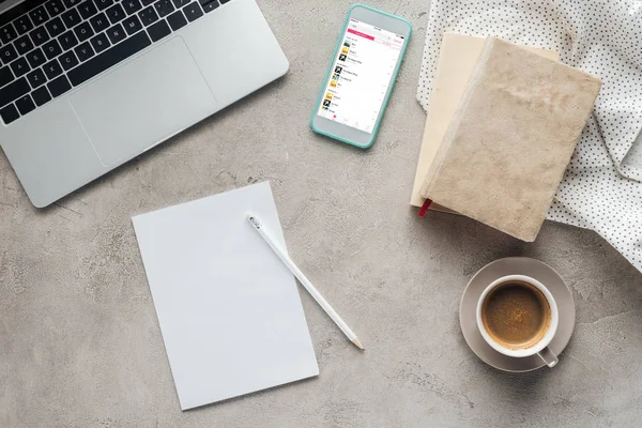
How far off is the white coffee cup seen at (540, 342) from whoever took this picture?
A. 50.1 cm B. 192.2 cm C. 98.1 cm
C.
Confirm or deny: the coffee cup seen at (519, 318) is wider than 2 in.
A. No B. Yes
B.
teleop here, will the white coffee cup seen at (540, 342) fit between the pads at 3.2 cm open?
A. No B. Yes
A.
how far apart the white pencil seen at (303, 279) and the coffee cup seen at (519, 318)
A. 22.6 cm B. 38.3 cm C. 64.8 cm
A.
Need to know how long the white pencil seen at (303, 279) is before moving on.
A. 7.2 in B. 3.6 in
A.
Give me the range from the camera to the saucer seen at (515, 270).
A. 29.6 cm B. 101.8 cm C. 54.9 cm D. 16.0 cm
B.
